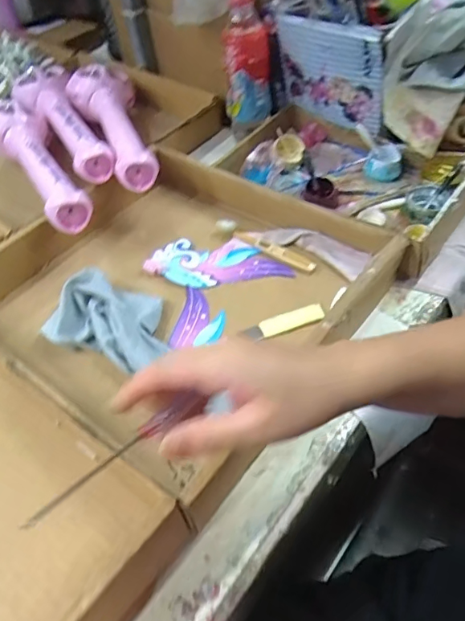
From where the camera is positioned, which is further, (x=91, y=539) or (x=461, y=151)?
(x=461, y=151)

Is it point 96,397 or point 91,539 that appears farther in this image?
point 96,397

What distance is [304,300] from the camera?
1.774 feet

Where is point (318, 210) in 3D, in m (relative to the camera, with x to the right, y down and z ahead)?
(0.098, -0.115, 0.561)

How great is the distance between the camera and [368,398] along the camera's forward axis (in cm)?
28.9

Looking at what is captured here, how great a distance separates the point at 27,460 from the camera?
44.1 cm

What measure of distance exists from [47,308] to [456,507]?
94.3 cm

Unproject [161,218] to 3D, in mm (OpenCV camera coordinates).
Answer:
(-93, -120, 645)

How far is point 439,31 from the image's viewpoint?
1.797 ft

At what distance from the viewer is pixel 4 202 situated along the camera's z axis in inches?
28.18

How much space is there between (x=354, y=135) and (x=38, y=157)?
42.7 centimetres

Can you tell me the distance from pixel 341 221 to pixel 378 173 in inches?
5.67

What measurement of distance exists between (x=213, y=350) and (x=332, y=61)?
48.8 cm

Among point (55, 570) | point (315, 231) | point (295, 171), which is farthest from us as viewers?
point (295, 171)

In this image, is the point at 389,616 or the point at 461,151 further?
the point at 461,151

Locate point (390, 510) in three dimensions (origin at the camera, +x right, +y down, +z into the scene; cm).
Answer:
(33.8, 42.7, 106.0)

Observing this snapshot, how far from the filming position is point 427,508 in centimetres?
106.0

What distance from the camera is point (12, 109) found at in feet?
2.333

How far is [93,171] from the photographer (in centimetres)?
61.4

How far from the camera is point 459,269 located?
1.809ft

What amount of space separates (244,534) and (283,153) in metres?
0.497

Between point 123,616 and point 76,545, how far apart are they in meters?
0.064

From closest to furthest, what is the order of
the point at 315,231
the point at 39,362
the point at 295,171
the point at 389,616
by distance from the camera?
the point at 389,616 < the point at 39,362 < the point at 315,231 < the point at 295,171
